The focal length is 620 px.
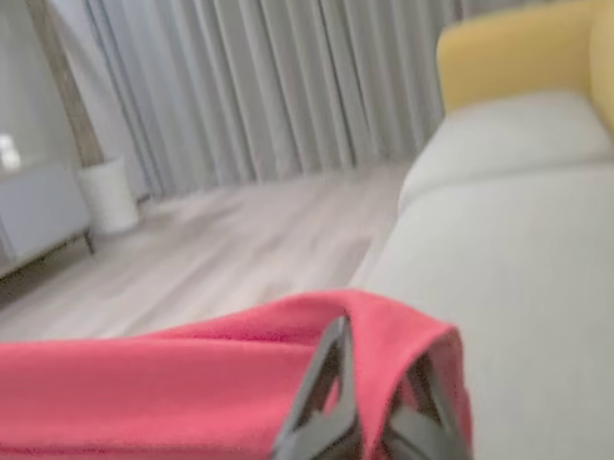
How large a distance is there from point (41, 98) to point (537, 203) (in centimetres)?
289.3

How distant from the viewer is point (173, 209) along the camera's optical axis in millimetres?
3643

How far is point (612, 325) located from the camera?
0.66 metres

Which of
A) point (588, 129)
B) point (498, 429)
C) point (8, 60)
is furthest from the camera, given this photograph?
point (8, 60)

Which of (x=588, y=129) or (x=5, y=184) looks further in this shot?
(x=5, y=184)

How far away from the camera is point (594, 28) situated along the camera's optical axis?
7.380ft

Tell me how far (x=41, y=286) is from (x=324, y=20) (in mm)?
1998

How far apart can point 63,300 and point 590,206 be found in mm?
2056

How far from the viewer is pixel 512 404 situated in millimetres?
569

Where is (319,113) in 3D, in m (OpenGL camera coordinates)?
(0.079, 0.669, -3.655)

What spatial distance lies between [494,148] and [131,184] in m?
2.76

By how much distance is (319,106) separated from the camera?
143.58 inches

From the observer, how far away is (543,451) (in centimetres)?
50.1

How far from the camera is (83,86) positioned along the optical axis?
362.9cm

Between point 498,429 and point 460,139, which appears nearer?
point 498,429

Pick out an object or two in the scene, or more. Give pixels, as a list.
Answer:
- garment (1,438)

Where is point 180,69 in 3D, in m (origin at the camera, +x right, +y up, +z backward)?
(-0.729, 0.931, -3.798)

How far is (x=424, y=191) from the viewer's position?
1.57 m
